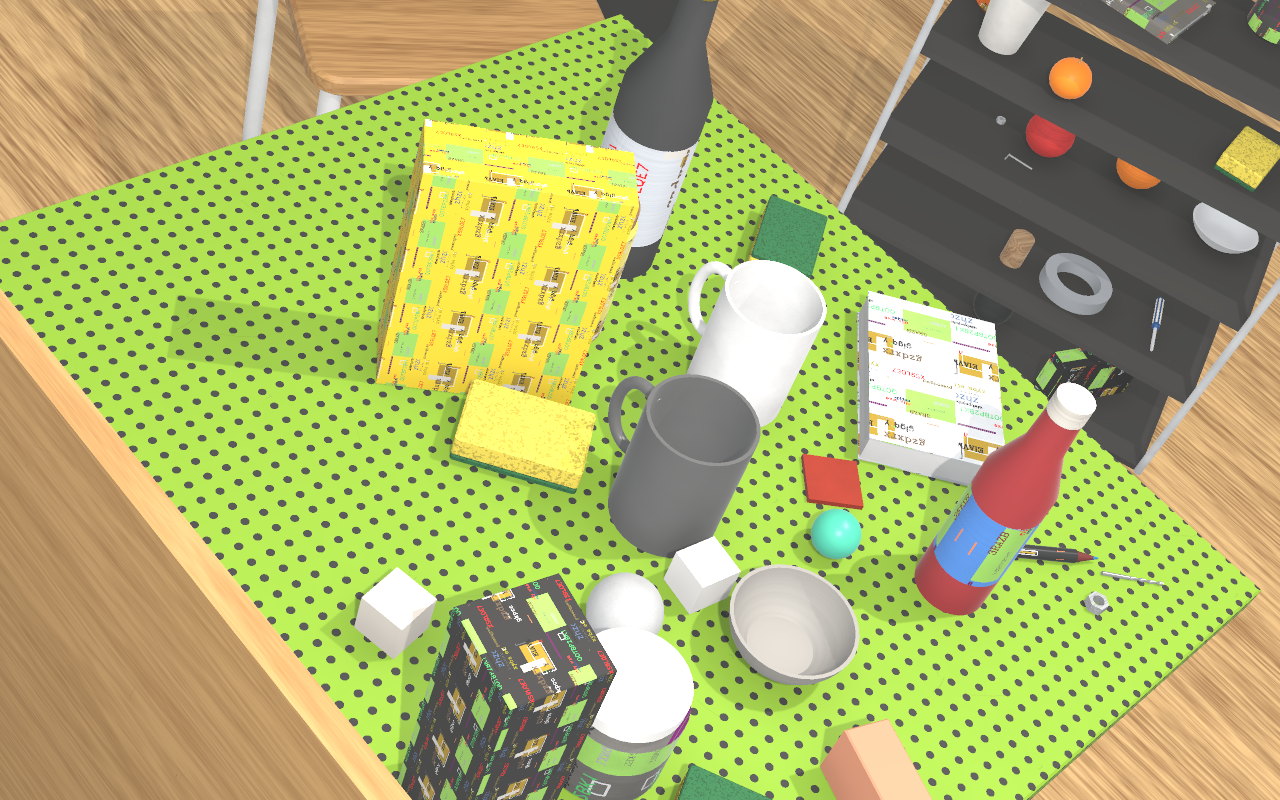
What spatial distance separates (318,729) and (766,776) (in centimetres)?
39.3

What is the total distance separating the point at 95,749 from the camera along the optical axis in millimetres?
1236

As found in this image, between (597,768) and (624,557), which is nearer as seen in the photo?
(597,768)

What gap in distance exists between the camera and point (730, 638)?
1280mm

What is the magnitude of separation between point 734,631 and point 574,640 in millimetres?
273

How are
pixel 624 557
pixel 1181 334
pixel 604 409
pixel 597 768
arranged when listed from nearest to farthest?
pixel 597 768
pixel 624 557
pixel 604 409
pixel 1181 334

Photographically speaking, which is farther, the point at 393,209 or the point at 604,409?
the point at 393,209

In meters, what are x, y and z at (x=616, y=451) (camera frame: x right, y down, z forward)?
(-0.019, 0.041, 1.372)

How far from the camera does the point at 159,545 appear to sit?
99.1 cm

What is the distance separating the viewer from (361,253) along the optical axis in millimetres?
1443

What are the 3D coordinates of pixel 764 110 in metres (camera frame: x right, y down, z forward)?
(0.228, -0.531, 3.127)

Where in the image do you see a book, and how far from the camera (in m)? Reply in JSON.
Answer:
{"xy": [926, 389], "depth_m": 1.474}

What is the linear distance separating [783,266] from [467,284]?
0.276m

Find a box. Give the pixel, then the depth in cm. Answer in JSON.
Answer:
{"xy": [503, 261], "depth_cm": 126.0}

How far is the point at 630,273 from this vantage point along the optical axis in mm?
1504

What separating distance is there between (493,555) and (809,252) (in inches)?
18.13

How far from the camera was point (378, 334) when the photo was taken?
4.537ft

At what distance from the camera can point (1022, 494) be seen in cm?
124.8

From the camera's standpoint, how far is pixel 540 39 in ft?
7.611
